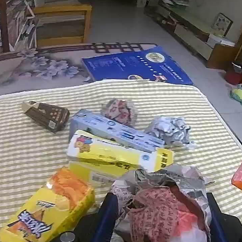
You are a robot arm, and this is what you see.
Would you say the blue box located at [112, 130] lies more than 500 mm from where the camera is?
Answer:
No
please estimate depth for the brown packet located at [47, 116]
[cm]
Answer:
I'd say 34.4 cm.
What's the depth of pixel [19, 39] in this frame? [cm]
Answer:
119.0 cm, roughly.
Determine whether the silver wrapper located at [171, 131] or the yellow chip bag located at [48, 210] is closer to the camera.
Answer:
The nearer one is the yellow chip bag.
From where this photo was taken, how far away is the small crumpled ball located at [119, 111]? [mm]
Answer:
Maybe 318 mm.
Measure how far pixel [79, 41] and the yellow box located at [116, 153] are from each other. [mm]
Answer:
It comes to 1927 mm.
